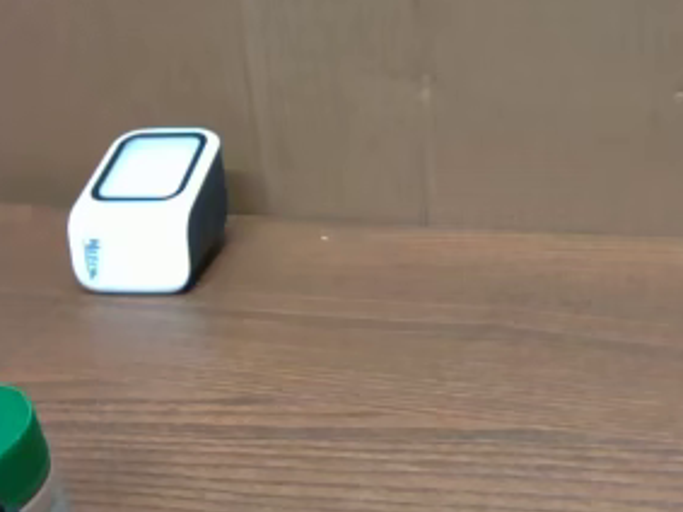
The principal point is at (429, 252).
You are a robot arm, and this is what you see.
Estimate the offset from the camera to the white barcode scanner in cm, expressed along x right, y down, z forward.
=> (-19.6, -2.9, 54.9)
